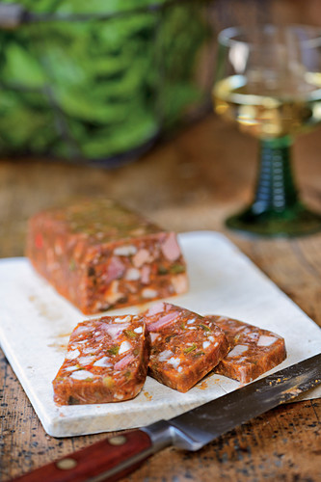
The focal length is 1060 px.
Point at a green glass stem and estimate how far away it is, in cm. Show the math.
Position in the image: (275, 177)
Edge pixels: (273, 211), (278, 139)
Apparent size = √((278 - 273)² + (211 - 139)²) = 72 px
Physical size ≈ 5.2 cm
Depth = focal length × physical size / apparent size = 1060 × 5.2 / 72 = 76.6 cm
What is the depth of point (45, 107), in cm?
86.4
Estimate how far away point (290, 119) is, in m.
0.729
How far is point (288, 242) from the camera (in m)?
0.755
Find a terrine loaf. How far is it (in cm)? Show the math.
Position in the image: (105, 254)
Edge pixels: (28, 235), (186, 276)
Apparent size = √((186 - 28)² + (276 - 235)²) = 163 px
Physical size ≈ 10.1 cm
Depth = focal length × physical size / apparent size = 1060 × 10.1 / 163 = 65.7 cm
